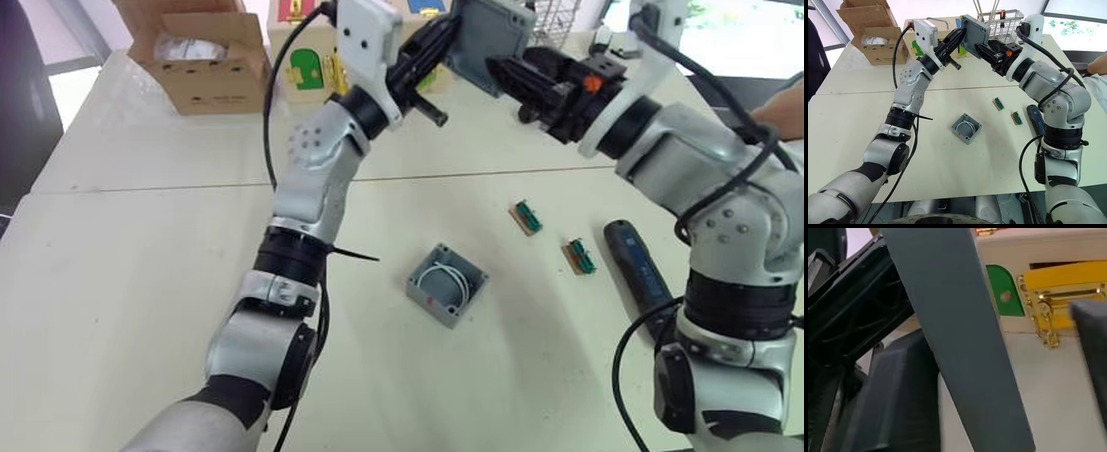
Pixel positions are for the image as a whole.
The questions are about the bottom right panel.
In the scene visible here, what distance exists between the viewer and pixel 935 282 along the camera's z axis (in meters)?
0.082

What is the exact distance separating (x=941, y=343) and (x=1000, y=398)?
0.021 m

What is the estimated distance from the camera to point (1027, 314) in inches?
18.29

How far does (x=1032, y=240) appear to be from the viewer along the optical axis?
405 mm

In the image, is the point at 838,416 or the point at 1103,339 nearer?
the point at 1103,339

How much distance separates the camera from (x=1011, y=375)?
0.098 meters

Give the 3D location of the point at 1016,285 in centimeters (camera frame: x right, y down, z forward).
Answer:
(6.4, -5.9, 44.7)

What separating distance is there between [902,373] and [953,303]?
0.057ft

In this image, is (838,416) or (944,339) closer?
(944,339)

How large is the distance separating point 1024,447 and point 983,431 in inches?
0.48

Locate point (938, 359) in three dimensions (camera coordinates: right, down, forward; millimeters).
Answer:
(-4, 4, 93)

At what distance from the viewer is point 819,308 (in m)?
0.147

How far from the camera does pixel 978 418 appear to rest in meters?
0.103

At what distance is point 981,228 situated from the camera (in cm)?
46.7

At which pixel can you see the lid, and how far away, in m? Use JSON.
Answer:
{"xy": [954, 357], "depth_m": 0.093}

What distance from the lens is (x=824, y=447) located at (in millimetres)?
130
